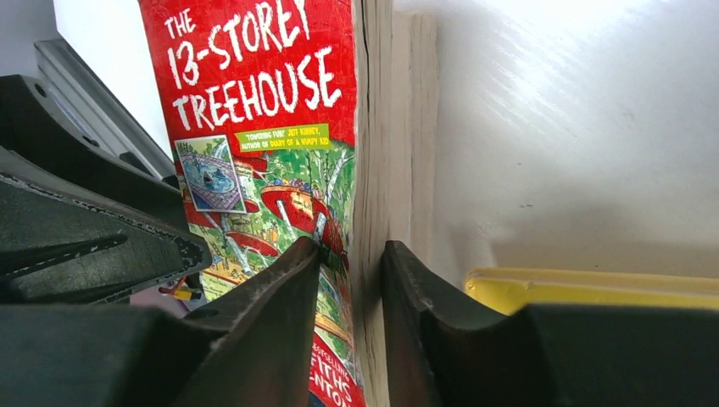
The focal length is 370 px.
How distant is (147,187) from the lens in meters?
0.20

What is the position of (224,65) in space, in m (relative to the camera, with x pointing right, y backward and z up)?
(-0.052, -0.143, 0.053)

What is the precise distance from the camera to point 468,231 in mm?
176

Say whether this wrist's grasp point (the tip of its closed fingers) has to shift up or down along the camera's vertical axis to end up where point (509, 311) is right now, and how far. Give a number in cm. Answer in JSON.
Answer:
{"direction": "down", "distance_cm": 2.4}

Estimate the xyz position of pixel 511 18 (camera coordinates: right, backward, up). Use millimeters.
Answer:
(57, -134, 68)

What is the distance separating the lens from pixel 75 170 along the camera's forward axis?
18.8 cm

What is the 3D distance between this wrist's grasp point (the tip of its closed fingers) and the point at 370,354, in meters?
0.04

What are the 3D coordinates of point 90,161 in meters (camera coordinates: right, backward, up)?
(-0.139, -0.189, 0.021)

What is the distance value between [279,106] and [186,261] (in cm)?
8.2

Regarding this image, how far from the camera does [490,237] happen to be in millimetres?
170

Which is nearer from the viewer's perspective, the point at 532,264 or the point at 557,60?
the point at 557,60

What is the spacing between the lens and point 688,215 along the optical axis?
0.12m

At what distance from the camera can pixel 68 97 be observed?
16.22 inches

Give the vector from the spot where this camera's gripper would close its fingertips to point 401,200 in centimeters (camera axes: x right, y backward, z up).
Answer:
(2.1, -0.2, 1.9)

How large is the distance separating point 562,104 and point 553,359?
0.13m

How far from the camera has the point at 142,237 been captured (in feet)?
0.49

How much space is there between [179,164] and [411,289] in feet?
0.49

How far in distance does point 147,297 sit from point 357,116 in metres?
0.42

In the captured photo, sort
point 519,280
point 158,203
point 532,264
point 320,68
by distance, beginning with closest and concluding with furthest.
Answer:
point 320,68
point 519,280
point 532,264
point 158,203

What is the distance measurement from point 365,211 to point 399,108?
0.136 ft

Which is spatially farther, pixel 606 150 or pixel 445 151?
pixel 445 151

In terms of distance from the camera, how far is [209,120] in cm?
16.0

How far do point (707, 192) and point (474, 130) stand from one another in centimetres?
8.0

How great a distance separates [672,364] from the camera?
0.100 ft

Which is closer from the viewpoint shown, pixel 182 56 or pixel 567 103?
pixel 567 103

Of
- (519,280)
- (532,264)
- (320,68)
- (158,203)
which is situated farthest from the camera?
(158,203)

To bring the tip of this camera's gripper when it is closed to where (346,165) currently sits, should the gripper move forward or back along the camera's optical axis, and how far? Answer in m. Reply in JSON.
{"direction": "back", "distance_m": 0.028}
